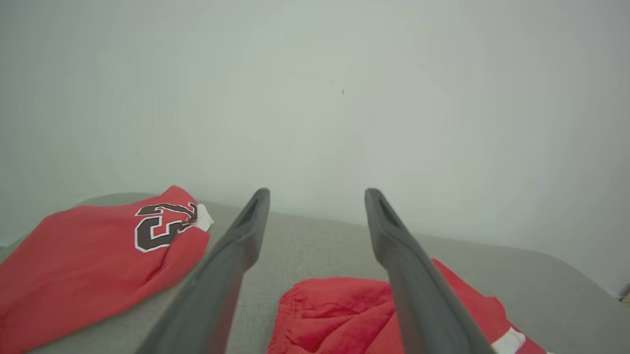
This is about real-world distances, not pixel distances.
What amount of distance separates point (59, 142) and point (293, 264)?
553mm

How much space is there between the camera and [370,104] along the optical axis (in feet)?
1.68

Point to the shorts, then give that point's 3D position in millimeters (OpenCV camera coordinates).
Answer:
(334, 315), at (18, 124, 205)

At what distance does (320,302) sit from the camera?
211 millimetres

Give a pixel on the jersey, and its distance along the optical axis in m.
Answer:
(89,260), 0.225 m

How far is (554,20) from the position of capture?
0.49 meters

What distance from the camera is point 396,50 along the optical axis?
483 millimetres

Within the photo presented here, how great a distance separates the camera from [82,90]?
449mm

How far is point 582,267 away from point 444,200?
0.64 m

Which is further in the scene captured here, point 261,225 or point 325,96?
point 325,96

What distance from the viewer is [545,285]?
1.352 ft

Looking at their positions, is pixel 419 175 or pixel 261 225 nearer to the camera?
pixel 261 225

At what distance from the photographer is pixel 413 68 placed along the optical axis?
49.7 centimetres

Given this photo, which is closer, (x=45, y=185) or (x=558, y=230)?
(x=45, y=185)

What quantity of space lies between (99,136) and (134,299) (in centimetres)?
42.6

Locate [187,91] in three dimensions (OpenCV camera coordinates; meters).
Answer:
(-0.249, -0.157, 0.469)

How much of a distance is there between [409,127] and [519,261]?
0.36 m

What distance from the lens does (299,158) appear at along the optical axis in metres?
0.54

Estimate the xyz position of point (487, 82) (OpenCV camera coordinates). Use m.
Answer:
(0.382, -0.195, 0.522)
